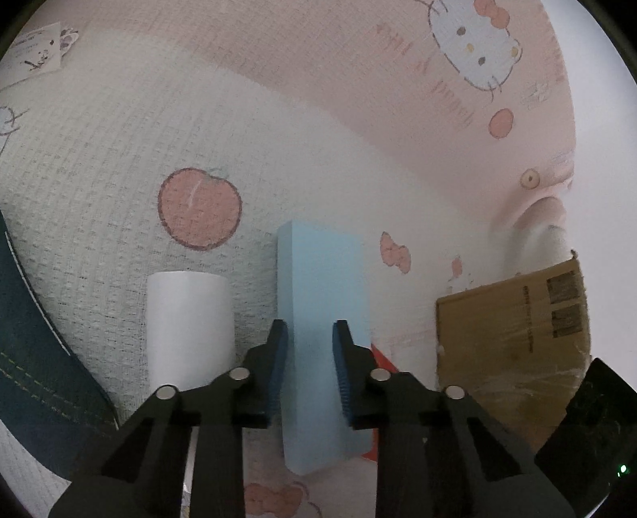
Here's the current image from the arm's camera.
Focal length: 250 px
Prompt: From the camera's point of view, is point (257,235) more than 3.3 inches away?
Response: yes

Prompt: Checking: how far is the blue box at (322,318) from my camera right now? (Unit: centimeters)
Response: about 13.9 centimeters

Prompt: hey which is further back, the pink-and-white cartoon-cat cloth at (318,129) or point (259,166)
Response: the pink-and-white cartoon-cat cloth at (318,129)

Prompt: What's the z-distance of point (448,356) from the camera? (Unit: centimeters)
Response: about 24.6 centimeters

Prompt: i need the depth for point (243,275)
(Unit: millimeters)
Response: about 149 millimeters

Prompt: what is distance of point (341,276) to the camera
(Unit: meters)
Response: about 0.156 meters

